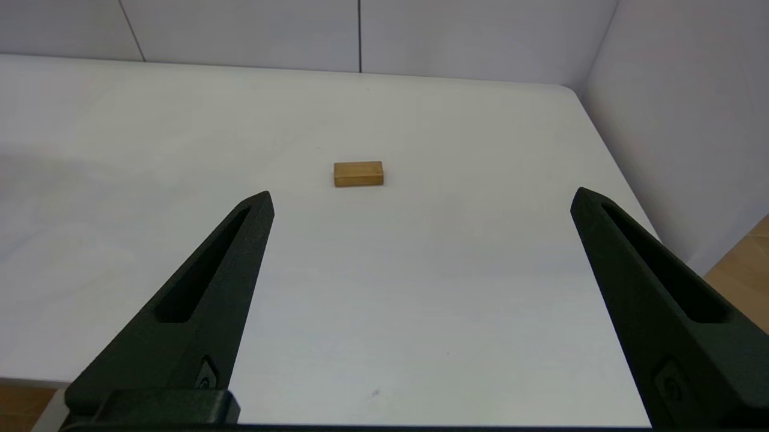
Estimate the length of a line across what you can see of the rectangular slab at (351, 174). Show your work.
Physical size ~ 5.7 cm
Edges: (333, 175), (382, 173)
Size in the image = sqrt((382 - 333)**2 + (175 - 173)**2) = 49 px
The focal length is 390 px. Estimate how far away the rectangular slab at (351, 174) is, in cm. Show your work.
Depth = focal length * physical size / size in the image = 390 * 5.7 / 49 = 45.4 cm
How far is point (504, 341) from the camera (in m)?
0.315
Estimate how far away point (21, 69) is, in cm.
67.5
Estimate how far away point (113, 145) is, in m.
0.511
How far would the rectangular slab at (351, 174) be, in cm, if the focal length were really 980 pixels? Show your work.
Depth = focal length * physical size / size in the image = 980 * 5.7 / 49 = 114.0 cm
